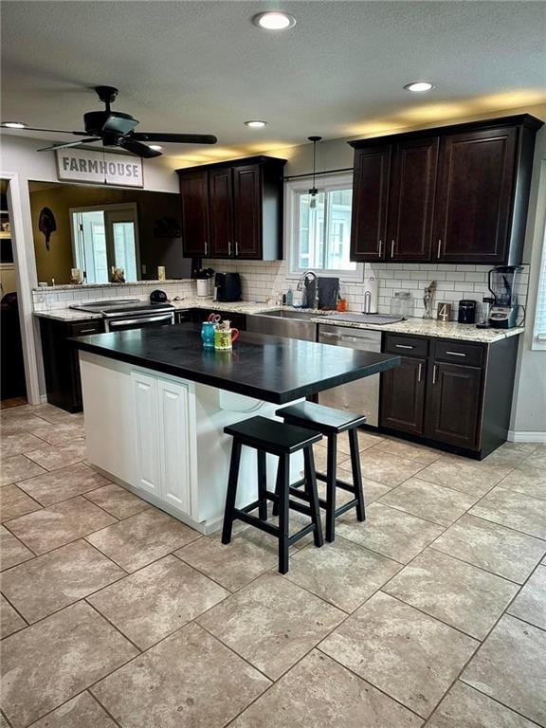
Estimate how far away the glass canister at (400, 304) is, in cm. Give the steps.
Opposite edges: (402, 290), (402, 319)
Physical size: about 26.0 cm
Size in the image = 319 - 290 = 29 px
Focal length: about 520 px
Depth = focal length * physical size / size in the image = 520 * 26.0 / 29 = 466.2 cm
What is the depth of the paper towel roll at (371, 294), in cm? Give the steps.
Opposite edges: (371, 275), (370, 314)
Physical size: about 35.9 cm
Size in the image = sqrt((371 - 370)^2 + (314 - 275)^2) = 39 px
Depth = focal length * physical size / size in the image = 520 * 35.9 / 39 = 478.7 cm
